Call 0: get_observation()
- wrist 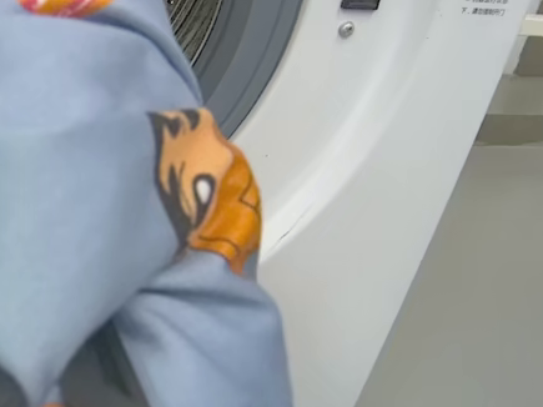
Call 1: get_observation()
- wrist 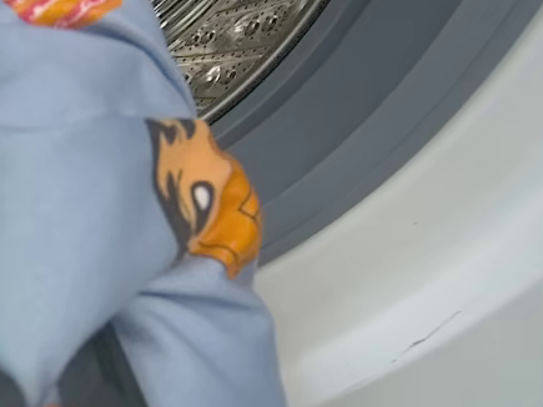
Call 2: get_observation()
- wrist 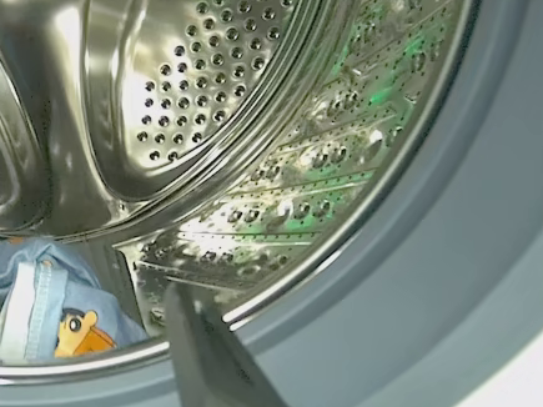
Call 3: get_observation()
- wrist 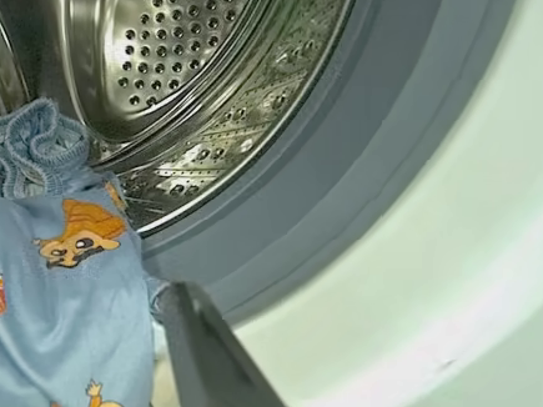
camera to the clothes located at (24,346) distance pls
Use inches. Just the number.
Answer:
7.8
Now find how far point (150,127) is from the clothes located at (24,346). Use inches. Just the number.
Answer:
14.9
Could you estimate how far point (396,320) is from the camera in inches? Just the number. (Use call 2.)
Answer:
8.4
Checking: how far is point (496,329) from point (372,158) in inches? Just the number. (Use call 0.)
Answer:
21.7
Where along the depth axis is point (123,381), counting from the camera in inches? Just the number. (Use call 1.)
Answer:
2.9
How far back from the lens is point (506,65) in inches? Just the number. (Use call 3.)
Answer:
9.3
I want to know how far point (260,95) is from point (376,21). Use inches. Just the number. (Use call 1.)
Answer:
2.0
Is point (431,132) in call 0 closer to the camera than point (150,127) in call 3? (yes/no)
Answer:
yes
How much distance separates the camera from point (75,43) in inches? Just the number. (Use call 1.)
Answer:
3.5
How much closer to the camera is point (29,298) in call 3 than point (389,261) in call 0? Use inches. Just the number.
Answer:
9.3
